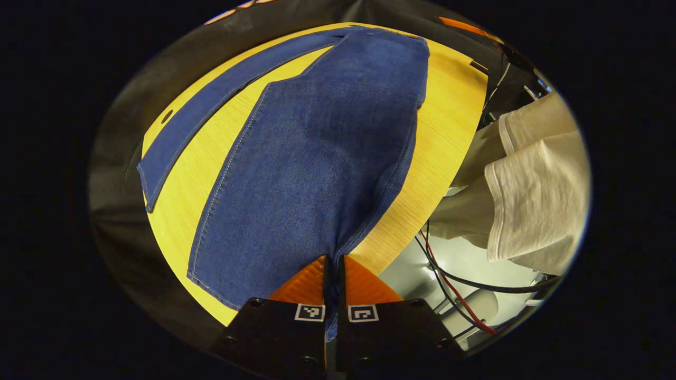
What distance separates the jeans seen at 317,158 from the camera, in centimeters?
approx. 15.1 cm
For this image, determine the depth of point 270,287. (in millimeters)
approx. 129 mm
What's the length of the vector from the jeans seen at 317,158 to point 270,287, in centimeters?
approx. 14.8 cm
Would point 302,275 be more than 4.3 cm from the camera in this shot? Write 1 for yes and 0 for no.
1
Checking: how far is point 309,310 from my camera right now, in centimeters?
approx. 6.1 cm
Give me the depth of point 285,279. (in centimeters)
approx. 13.0 cm
